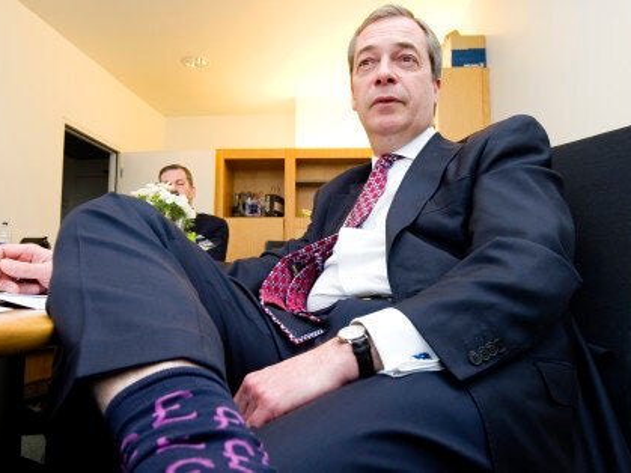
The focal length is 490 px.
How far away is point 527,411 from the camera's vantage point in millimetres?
597

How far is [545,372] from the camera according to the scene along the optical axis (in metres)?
0.64

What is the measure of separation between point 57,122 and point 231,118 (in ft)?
7.68

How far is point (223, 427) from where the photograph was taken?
0.45 metres

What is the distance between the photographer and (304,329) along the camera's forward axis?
0.92 m

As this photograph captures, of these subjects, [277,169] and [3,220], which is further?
[277,169]

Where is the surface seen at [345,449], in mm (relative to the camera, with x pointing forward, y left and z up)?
(527, -33, -230)

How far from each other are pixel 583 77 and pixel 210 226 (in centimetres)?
275

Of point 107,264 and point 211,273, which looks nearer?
point 107,264

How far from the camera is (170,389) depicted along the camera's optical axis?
0.48 m

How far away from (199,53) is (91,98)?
1.19 m

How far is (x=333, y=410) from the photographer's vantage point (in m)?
0.57

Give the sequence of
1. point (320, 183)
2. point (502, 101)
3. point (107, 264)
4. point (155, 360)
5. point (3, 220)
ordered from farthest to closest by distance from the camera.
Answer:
point (320, 183) > point (3, 220) > point (502, 101) > point (107, 264) > point (155, 360)

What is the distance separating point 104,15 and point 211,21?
2.86 feet

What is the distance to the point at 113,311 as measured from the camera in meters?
0.54

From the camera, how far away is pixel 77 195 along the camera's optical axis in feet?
21.3

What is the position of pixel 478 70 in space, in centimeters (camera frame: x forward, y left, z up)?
(310, -105, 108)

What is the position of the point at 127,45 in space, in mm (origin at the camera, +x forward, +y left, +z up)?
(4686, 1749, 1780)

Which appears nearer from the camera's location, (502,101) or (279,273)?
(279,273)

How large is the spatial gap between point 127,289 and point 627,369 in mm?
674

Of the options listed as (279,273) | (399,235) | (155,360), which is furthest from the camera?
(279,273)

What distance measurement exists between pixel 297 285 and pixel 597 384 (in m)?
0.64

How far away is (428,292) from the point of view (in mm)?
725
